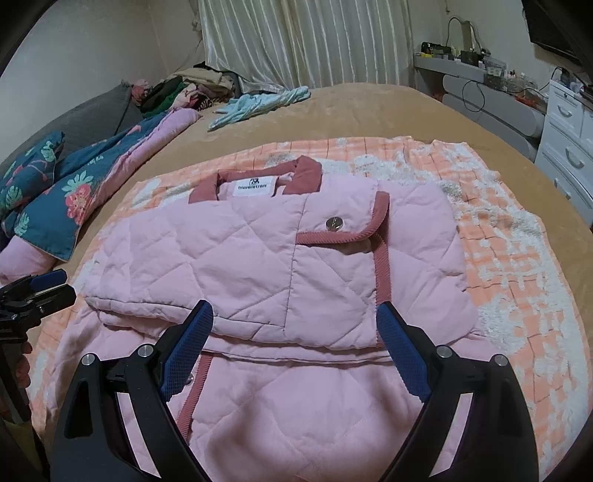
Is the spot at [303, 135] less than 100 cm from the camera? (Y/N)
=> Y
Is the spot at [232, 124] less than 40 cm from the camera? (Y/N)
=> N
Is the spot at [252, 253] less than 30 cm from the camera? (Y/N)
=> Y
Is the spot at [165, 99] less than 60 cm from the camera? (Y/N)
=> N
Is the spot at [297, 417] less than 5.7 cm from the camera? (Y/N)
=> N
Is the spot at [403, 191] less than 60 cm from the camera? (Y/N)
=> Y
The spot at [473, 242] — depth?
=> I'd estimate 23 cm.
